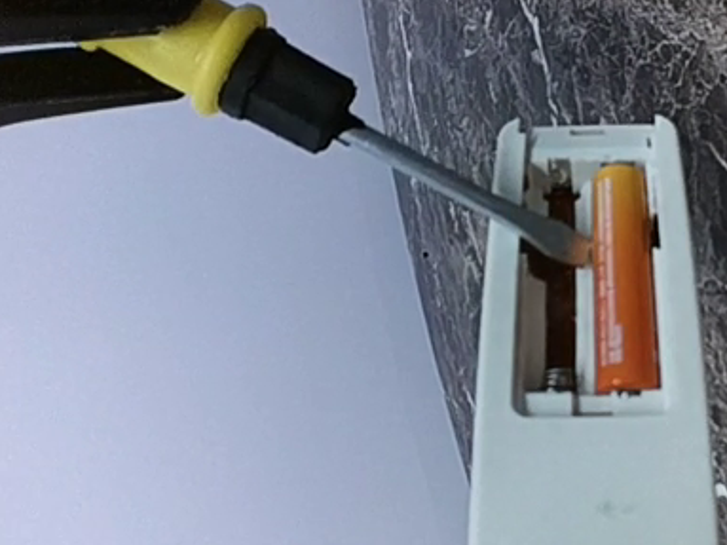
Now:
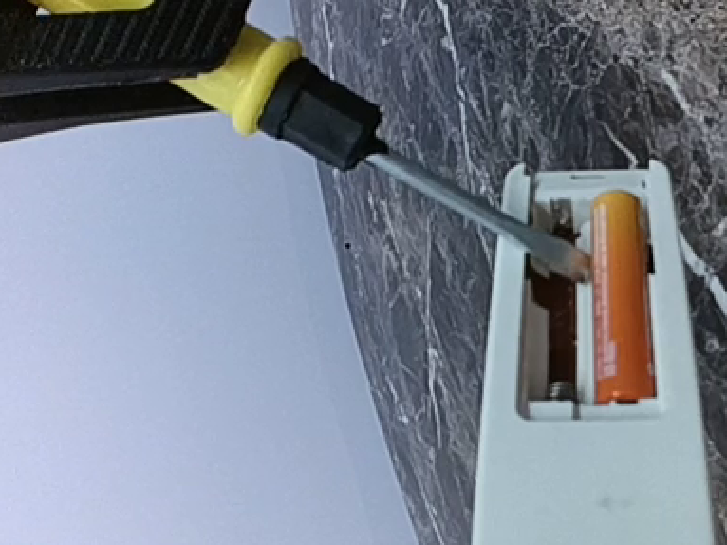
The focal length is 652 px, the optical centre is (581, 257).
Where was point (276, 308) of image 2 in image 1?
[350, 315]
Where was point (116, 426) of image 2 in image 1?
[187, 429]
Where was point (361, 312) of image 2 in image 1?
[438, 321]
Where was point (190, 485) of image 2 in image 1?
[260, 489]
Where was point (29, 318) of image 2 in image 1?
[100, 320]
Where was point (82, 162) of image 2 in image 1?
[155, 167]
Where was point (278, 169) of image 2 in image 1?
[353, 177]
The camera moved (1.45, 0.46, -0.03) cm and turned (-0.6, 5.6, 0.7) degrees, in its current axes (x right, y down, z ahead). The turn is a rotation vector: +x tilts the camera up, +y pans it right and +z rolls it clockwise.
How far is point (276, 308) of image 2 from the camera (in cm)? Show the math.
Match in image 1: (350, 315)
Lens distortion: too large to triangulate
Depth ≈ 60.8 cm
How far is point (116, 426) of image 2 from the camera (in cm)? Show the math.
Match in image 1: (187, 429)
Lens distortion: too large to triangulate
Depth ≈ 49.3 cm
